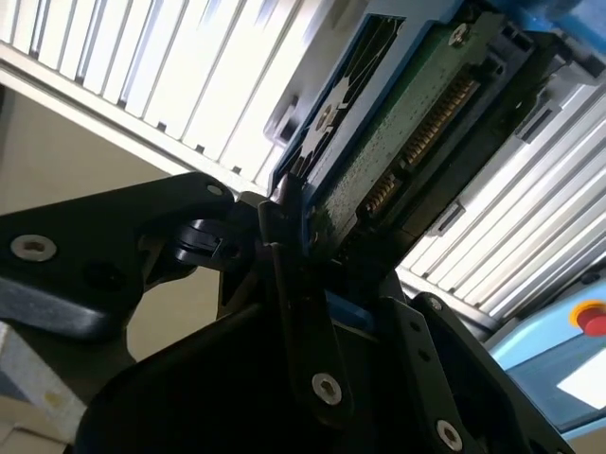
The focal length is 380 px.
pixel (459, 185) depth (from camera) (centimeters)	10
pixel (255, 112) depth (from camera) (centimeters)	35
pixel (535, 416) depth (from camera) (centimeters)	9
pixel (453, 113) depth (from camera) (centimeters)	9
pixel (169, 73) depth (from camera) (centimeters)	34
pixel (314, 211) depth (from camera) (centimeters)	13
